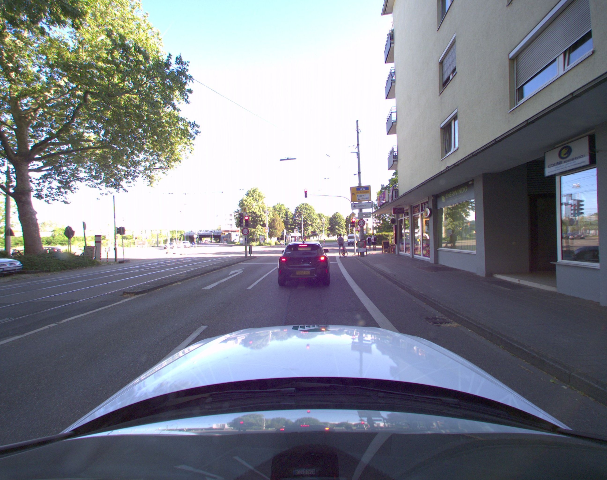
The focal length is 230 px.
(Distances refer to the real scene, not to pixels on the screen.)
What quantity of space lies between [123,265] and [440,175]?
63.2ft

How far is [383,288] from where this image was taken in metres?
6.86

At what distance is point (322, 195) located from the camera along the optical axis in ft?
68.7

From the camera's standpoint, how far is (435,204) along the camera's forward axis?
10.5 meters

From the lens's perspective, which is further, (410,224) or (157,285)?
(410,224)

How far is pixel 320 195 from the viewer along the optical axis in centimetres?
2098

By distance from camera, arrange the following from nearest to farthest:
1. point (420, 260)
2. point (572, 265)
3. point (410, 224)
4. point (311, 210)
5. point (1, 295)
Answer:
1. point (572, 265)
2. point (1, 295)
3. point (420, 260)
4. point (410, 224)
5. point (311, 210)

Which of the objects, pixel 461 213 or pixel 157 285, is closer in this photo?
pixel 157 285

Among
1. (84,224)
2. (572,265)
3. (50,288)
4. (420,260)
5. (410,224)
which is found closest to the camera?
(572,265)

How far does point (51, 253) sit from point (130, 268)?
651cm

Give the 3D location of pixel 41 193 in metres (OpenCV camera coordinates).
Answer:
(-20.42, -3.41, 17.45)

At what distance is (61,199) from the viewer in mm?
18046

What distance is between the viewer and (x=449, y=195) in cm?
931

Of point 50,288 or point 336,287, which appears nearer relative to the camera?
point 336,287

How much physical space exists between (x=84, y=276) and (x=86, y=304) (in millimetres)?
6753

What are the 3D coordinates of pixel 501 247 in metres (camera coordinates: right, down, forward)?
(5.99, 0.28, 7.01)

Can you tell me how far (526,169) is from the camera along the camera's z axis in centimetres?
711

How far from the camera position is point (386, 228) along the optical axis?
3827cm

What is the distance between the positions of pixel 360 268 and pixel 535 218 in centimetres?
636

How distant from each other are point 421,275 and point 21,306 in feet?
36.2

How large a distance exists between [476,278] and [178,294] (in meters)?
8.76

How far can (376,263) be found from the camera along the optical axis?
11.9 m

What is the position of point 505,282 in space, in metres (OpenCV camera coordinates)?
(5.35, 1.18, 6.16)
